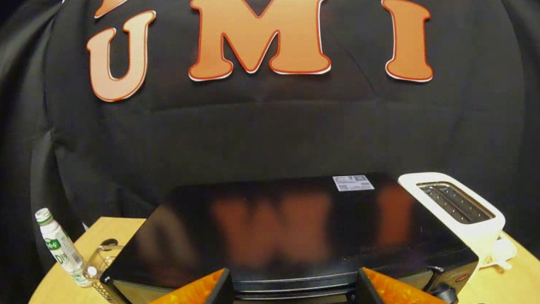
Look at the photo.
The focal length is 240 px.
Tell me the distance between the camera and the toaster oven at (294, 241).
About 18.0 cm
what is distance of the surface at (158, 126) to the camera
About 62.0 cm
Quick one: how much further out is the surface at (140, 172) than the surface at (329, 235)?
About 49.8 cm
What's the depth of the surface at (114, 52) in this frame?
About 55.2 cm
